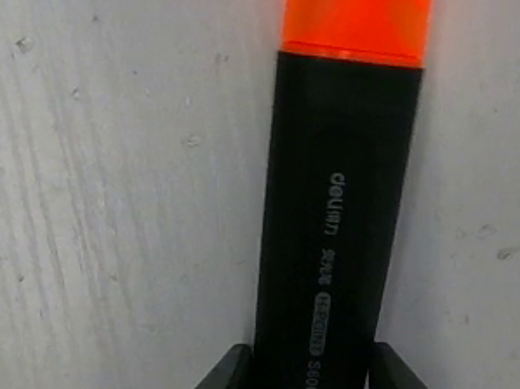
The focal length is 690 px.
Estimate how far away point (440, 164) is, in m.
0.142
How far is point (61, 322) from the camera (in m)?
0.148
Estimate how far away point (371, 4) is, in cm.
11.9
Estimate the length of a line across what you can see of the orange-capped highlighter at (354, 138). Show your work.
True size ≈ 2.6 cm
Opposite edges: (271, 128), (408, 146)
Apparent size = √((408 - 271)² + (146 - 128)²) = 138 px
